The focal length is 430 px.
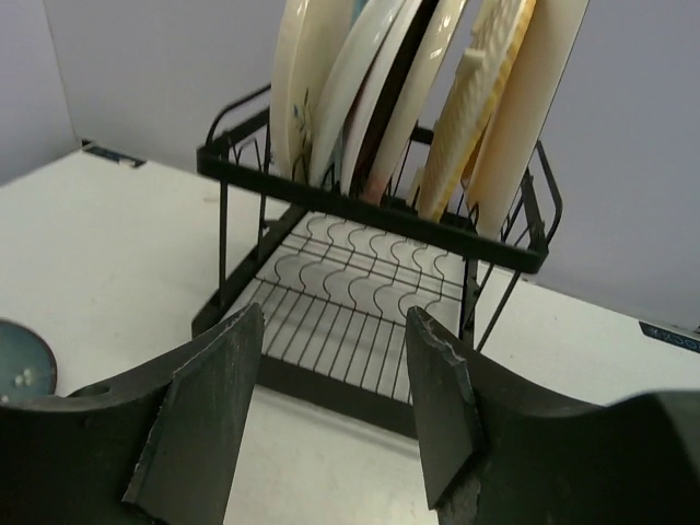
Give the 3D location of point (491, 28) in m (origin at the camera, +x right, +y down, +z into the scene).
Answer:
(0.084, -0.143, 0.253)

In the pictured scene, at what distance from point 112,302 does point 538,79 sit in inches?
19.47

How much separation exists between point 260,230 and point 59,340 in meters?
0.247

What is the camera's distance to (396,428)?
16.43 inches

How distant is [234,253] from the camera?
2.024ft

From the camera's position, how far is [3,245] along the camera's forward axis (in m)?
0.544

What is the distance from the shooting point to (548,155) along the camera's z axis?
0.619m

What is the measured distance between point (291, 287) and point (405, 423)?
0.241 m

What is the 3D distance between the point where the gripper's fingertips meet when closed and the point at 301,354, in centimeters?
35.7

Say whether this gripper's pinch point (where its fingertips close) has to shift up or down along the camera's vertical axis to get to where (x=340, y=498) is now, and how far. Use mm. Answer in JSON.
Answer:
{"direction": "down", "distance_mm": 190}

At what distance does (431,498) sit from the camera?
0.346 feet

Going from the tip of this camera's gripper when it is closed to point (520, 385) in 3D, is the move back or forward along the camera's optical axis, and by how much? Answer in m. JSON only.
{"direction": "back", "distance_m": 0.067}

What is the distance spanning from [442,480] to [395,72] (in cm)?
23.4

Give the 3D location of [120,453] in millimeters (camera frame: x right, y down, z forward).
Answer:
(-32, 26, 60)

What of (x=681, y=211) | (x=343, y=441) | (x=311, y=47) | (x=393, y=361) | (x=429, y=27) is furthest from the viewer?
(x=681, y=211)

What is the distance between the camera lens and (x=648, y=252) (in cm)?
66.0

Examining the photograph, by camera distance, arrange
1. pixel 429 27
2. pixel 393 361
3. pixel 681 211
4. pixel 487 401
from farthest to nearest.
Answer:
1. pixel 681 211
2. pixel 393 361
3. pixel 429 27
4. pixel 487 401

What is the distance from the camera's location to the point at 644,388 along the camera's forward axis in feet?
1.848

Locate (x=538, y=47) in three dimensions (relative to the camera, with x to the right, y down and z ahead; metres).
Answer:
(0.119, -0.140, 0.269)

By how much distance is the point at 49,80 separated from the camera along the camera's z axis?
71.6 centimetres

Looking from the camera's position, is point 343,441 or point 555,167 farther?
point 555,167

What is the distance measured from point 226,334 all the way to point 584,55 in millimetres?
611

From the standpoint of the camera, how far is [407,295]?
23.33 inches

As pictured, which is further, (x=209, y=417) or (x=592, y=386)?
(x=592, y=386)

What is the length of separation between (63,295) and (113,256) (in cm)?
8.4

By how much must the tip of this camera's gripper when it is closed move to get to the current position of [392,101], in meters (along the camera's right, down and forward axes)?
(0.032, -0.122, 0.118)

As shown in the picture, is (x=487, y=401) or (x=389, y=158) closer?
(x=487, y=401)
